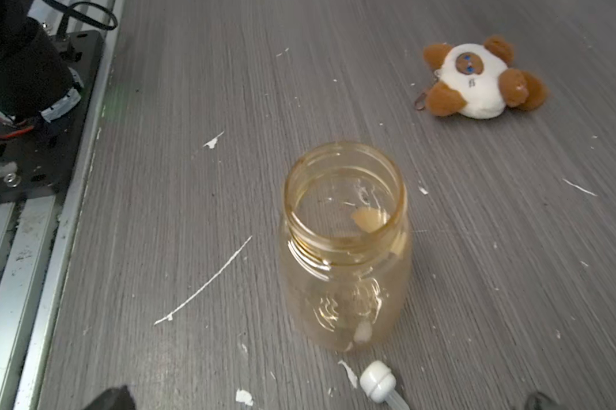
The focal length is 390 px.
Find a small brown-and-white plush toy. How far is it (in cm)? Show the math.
Position in the image: (478, 87)
Opposite edges: (478, 45), (489, 118)
Apparent span = sqrt((489 - 478)^2 + (118 - 45)^2) = 74 px
Real span ≈ 6.1 cm
Depth = focal length * real span / apparent span = 390 * 6.1 / 74 = 32.1 cm
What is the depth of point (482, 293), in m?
0.24
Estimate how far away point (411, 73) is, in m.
0.37
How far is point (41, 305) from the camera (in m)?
0.25
